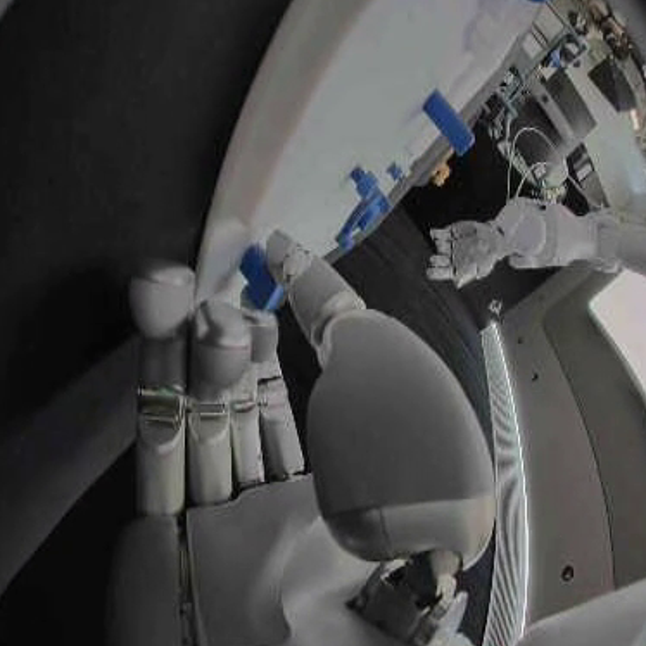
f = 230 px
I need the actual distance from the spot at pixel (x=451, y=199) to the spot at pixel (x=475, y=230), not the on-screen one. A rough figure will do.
Approximately 2.7m
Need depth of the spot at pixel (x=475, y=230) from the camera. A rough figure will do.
Approximately 0.4m
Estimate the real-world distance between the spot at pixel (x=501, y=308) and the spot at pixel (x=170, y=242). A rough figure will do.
Approximately 3.8m
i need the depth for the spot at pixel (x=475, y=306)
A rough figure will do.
Approximately 3.0m
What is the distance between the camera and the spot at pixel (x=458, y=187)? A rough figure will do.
Approximately 2.4m
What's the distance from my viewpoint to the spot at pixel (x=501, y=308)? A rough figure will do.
Approximately 2.8m
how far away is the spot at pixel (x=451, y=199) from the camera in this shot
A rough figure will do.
Approximately 2.5m
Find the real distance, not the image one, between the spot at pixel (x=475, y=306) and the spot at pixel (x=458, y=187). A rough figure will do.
Approximately 1.4m
